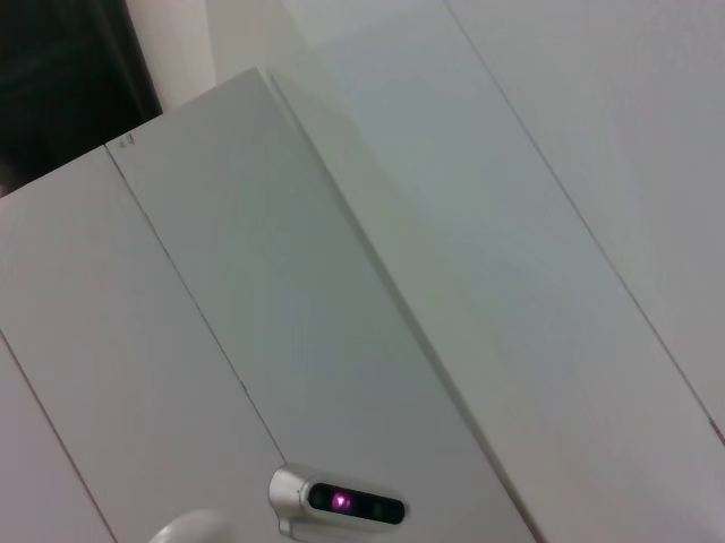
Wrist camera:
What depth does the camera see the surface at [476, 491] at?
1.42 meters.
Tell me the distance from the viewpoint to the surface at [482, 231].
0.87 meters.
Tell me the distance between the surface at [131, 186] and the surface at [676, 425].
1.16 meters.
Which of these two is further from the camera: the surface at [452, 326], the surface at [128, 135]?
The surface at [128, 135].
I need to know which is nearer the camera, the surface at [131, 186] or the surface at [444, 281].
The surface at [444, 281].
